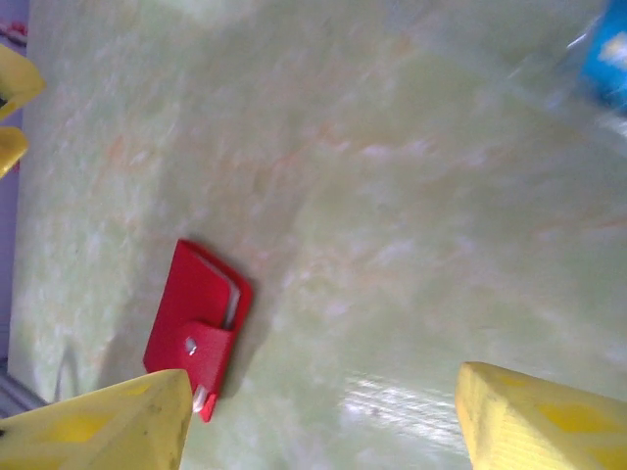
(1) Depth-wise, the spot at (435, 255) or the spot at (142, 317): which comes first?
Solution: the spot at (435, 255)
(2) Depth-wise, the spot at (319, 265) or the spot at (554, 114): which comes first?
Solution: the spot at (554, 114)
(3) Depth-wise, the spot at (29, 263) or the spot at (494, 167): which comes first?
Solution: the spot at (494, 167)
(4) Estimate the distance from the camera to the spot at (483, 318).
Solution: 170 mm
